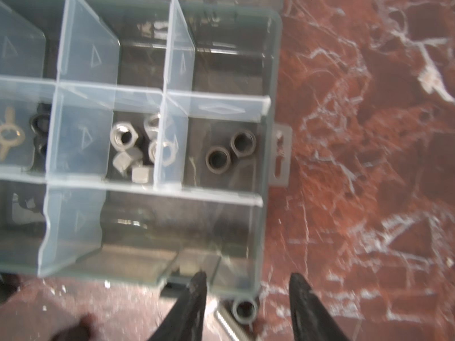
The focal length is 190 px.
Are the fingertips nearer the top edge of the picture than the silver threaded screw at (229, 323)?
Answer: Yes
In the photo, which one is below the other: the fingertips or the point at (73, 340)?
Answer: The point at (73, 340)
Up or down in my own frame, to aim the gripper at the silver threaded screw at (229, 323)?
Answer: Down
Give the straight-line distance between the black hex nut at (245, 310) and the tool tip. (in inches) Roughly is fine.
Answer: 4 in
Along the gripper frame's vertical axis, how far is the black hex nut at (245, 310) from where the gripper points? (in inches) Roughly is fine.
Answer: Down by 4 in
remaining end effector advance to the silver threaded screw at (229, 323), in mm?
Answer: 36 mm
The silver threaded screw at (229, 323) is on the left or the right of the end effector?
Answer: Left
